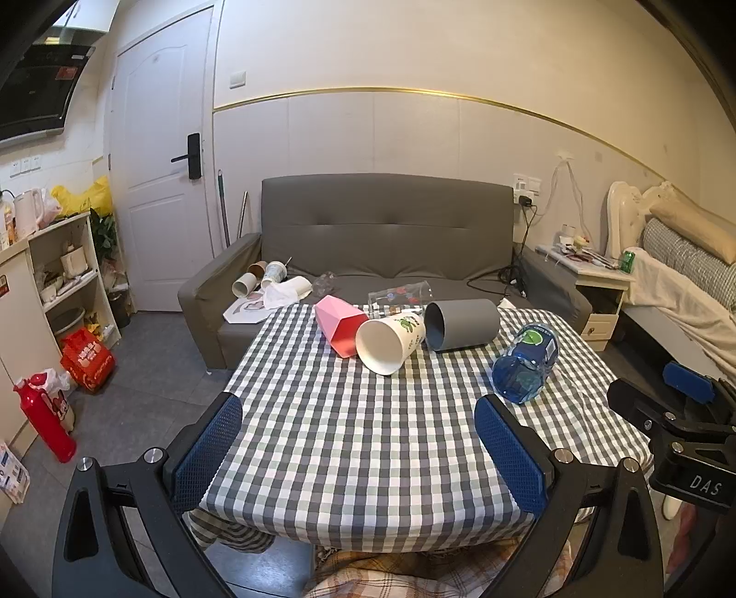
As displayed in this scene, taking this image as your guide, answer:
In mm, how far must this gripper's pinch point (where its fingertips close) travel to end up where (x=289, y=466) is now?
161

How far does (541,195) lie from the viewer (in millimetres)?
1131

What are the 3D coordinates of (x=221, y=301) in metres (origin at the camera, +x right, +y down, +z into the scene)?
(-0.486, -0.050, 0.927)

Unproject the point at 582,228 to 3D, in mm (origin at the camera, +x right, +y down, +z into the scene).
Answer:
(1270, -496, 1180)

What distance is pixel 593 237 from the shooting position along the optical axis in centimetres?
119.0

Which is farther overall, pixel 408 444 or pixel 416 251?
pixel 416 251

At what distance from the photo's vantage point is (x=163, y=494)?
0.161 feet

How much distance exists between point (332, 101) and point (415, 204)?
2.019 ft

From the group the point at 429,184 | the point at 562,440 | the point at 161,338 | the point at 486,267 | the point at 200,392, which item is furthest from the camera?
the point at 161,338

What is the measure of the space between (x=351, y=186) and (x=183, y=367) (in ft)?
3.646

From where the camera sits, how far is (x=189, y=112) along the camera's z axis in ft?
3.277

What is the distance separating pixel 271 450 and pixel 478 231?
1.193 m

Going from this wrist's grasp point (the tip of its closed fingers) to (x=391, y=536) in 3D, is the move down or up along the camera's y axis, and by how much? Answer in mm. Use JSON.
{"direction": "down", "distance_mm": 146}

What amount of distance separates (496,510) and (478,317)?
25.9 centimetres

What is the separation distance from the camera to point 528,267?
3.413ft

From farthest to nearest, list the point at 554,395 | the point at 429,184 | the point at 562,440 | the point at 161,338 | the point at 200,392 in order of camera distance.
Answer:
the point at 161,338 → the point at 429,184 → the point at 200,392 → the point at 554,395 → the point at 562,440

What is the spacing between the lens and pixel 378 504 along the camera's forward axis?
20.0 centimetres

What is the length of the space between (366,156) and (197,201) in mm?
903

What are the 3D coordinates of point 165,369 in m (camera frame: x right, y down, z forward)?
(-0.912, 0.253, 1.098)

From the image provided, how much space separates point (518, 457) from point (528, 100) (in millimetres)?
1591

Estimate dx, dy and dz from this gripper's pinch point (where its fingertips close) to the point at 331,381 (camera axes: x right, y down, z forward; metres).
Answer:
(-0.033, 0.046, 0.213)

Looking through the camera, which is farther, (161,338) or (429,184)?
(161,338)

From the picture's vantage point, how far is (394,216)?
1.151 metres

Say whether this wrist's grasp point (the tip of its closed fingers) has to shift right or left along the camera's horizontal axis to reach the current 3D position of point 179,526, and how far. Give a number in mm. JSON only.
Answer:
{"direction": "left", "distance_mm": 40}

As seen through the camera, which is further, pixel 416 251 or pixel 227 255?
pixel 416 251

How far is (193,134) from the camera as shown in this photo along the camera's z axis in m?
1.052

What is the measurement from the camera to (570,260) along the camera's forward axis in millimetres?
1019
